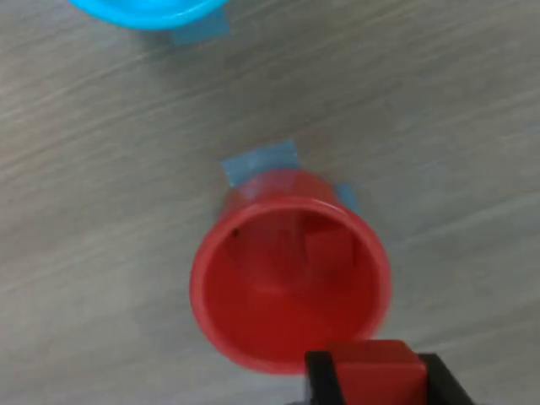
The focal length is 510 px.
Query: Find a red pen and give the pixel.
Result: I can't tell, because I don't see any red pen.
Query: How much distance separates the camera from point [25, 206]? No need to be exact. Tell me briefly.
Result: It's 30 cm away.
